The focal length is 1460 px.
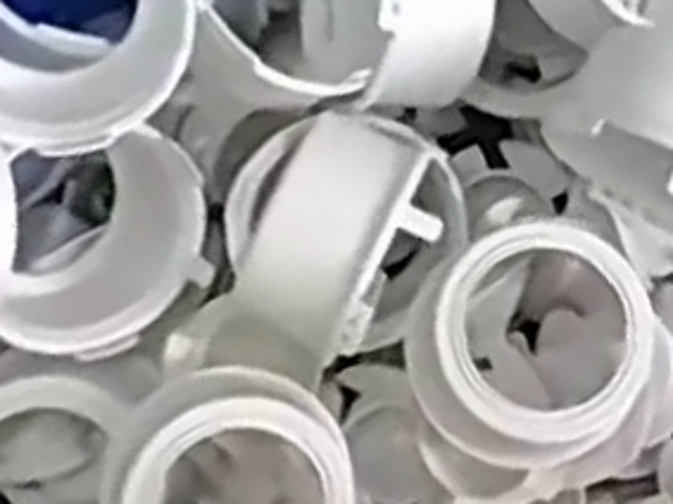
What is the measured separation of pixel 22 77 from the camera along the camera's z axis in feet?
1.064

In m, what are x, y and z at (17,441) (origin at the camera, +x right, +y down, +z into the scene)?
(-0.072, 0.044, 0.359)

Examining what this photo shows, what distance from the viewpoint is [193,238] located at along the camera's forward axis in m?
0.348

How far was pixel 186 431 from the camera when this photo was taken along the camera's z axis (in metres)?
0.319

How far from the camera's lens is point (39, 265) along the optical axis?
360 millimetres

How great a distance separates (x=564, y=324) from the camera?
1.118 feet

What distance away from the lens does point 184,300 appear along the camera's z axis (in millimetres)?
350

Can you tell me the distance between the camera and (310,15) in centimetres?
35.5

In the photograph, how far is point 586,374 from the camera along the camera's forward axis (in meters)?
0.332

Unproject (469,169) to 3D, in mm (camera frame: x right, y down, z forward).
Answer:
(33, -21, 365)

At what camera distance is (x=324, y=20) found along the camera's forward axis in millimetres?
354
